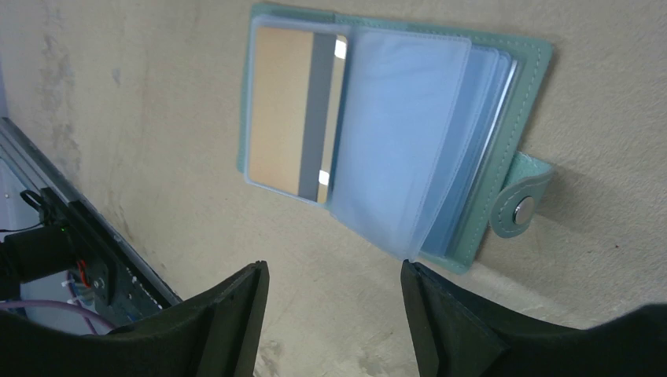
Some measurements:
> What depth does the camera see the spot at 87,211 at, in m?
About 0.431 metres.
> What's the camera depth reading for the spot at 182,115, in m?
About 0.268 metres.
> From this vantage point, how far off is the spot at 428,49, in m?
About 0.145 metres.
> The spot at 488,285 is less than 0.09 metres from camera, true? Return a boolean.
False
> Give me the range from the camera to the spot at 372,76. Report lengths in m.
About 0.158 metres.
